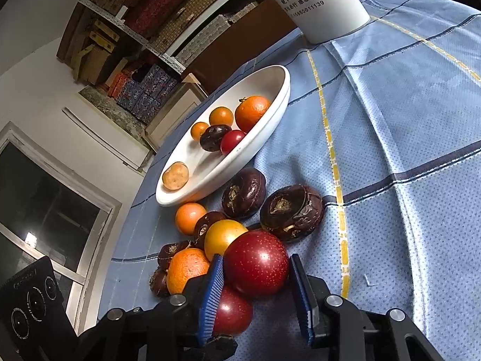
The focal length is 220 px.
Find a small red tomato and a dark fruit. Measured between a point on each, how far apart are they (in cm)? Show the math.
Small red tomato: pixel (231, 140), depth ≈ 21.9 cm
Dark fruit: pixel (293, 211), depth ≈ 12.8 cm
Offset across the image ≈ 8.7 cm
Depth offset = 21.9 - 12.8 = 9.1 cm
Distance = √(offset across the image² + depth offset²) = √(8.7² + 9.1²) = 12.6 cm
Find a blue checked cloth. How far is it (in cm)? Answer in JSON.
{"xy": [392, 72], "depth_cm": 15.0}
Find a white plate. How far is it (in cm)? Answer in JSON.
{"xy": [215, 173], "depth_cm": 19.1}
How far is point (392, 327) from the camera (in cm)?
5.7
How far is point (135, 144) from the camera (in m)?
1.431
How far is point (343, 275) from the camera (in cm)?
10.6
